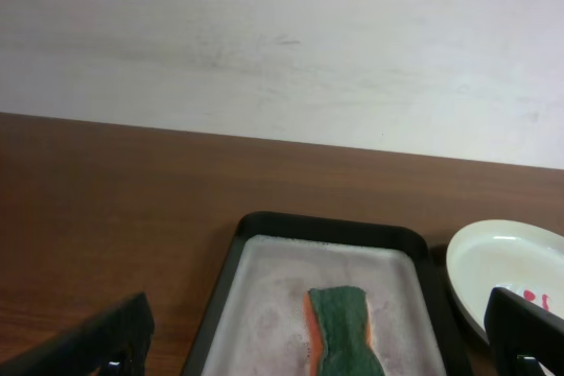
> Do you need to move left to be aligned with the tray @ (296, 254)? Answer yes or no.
Yes.
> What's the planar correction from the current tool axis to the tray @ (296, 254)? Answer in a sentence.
The alignment correction needed for the tray @ (296, 254) in the end effector's frame is 2.6 cm left and 13.8 cm down.
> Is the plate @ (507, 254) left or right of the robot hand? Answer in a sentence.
Measured against the claw, the plate @ (507, 254) lies right.
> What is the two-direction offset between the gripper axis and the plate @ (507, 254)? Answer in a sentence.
The sideways and vertical offset from the gripper's axis to the plate @ (507, 254) is 20.8 cm right and 16.0 cm down.
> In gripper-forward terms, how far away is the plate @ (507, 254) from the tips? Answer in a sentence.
Along the gripper's pointing direction, the plate @ (507, 254) lies ahead of the fingertips by 23.7 cm.
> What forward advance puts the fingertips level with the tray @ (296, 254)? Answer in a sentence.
Only counting the approach direction, the tray @ (296, 254) is forward of the fingertip plane by 20.8 cm.
